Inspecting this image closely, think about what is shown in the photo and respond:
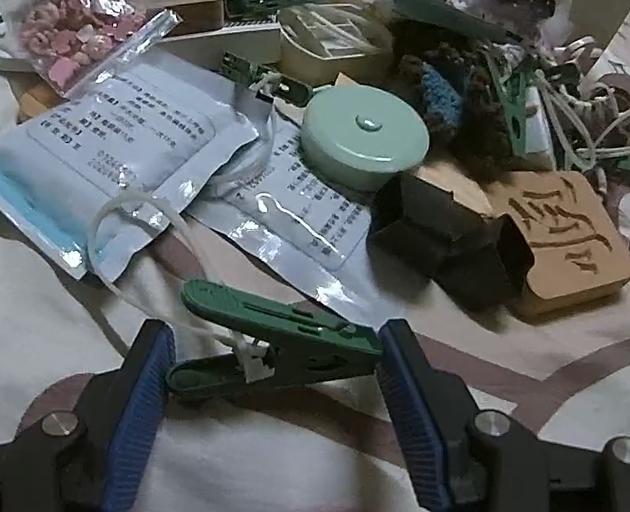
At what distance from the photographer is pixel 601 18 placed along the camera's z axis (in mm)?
292

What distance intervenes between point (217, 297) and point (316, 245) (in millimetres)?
55

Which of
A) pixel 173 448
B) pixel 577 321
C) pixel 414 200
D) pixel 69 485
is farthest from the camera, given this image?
pixel 577 321

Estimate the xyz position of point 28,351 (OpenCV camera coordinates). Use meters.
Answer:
(-0.071, 0.026, 0.104)

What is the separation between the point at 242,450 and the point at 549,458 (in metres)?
0.07

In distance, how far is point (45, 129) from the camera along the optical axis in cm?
13.1

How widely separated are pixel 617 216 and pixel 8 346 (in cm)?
28.9

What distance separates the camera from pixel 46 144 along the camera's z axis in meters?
0.13

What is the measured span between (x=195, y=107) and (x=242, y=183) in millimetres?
34

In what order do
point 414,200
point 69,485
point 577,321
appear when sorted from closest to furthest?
point 69,485 → point 414,200 → point 577,321

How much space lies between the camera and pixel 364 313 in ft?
0.48

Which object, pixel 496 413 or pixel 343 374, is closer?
pixel 496 413

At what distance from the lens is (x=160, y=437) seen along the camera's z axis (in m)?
0.11

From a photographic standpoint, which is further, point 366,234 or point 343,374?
point 366,234

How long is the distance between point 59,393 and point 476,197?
158 millimetres

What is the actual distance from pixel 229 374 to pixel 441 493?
0.194 feet

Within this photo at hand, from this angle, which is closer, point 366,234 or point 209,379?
point 209,379

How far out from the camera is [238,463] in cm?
11.0

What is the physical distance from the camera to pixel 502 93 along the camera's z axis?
18.6cm

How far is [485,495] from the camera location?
0.223 ft

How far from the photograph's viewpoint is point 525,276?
15.4 cm

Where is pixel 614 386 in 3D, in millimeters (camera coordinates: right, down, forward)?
(118, 53, 156)

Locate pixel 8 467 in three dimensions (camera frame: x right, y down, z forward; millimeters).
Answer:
(-48, 36, 60)
